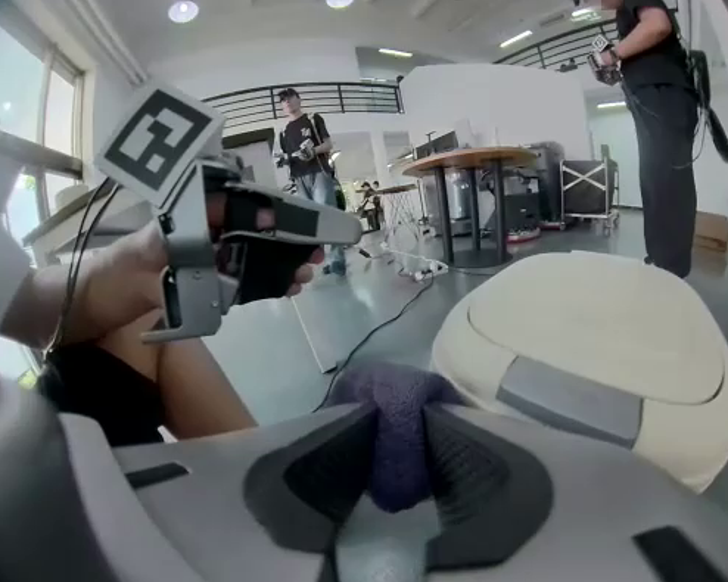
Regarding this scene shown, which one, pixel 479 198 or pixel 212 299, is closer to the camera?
pixel 212 299

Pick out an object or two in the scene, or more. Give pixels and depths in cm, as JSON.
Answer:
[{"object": "cloth", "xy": [386, 397], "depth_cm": 10.2}]

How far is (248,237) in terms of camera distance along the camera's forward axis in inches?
6.09

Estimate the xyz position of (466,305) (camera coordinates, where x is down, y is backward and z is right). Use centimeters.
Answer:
(1.2, -16.8, 8.3)

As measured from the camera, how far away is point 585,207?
4.977 ft

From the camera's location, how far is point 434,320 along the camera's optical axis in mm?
927

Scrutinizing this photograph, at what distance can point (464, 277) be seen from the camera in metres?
1.292

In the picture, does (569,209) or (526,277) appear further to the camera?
(569,209)

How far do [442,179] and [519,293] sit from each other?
154.9 cm

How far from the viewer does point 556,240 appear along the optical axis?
5.184 ft

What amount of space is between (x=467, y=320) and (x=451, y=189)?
270.5 cm

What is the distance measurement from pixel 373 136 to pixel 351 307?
197.50 inches

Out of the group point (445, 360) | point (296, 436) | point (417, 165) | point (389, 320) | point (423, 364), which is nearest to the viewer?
point (296, 436)

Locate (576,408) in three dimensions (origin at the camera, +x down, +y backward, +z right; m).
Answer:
(0.049, -0.058, 0.084)

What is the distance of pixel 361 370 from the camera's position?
4.68 inches

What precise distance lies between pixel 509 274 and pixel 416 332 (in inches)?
27.71

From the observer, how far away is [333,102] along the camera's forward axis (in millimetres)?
4232

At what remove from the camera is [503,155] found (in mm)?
1045
